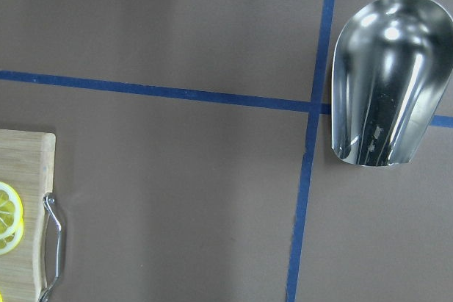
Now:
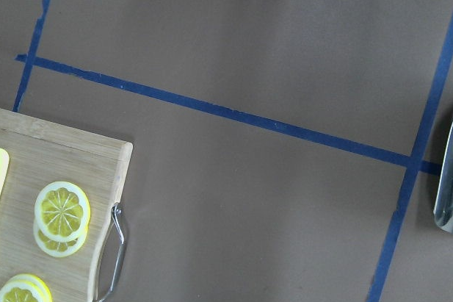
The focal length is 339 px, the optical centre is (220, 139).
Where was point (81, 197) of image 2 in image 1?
[10, 193]
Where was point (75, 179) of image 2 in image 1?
[3, 177]
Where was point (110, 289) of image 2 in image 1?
[56, 275]
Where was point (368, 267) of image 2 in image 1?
[289, 208]
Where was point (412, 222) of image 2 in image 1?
[321, 161]
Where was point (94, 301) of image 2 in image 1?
[43, 290]
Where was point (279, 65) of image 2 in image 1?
[180, 35]
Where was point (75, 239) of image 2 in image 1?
[13, 234]
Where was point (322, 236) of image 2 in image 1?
[245, 189]
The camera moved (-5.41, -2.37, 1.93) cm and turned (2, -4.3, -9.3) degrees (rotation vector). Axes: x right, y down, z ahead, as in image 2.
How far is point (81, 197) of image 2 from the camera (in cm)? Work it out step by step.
Same point in image 1: (10, 193)
Lens distortion: small
Corrected for the turn = (10, 193) rotated by (-2, 4.3, 9.3) degrees = (36, 171)
Parallax in x = 36 - 81 = -45 px
Pixels from centre = 36 - 220 = -184 px
Depth = (focal length * move right - pixels from centre * move ahead) / parallax = (339 * (-5.41) - (-184) * 1.93) / (-45) = (-1833.99 - (-355.12)) / (-45) = -1478.87 / (-45) = 32.9 cm
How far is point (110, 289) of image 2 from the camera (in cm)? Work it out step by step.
Same point in image 1: (56, 275)
Lens distortion: small
Corrected for the turn = (56, 275) rotated by (-2, 4.3, 9.3) degrees = (64, 258)
Parallax in x = 64 - 110 = -46 px
Pixels from centre = 64 - 220 = -156 px
Depth = (focal length * move right - pixels from centre * move ahead) / parallax = (339 * (-5.41) - (-156) * 1.93) / (-46) = (-1833.99 - (-301.08)) / (-46) = -1532.91 / (-46) = 33.3 cm
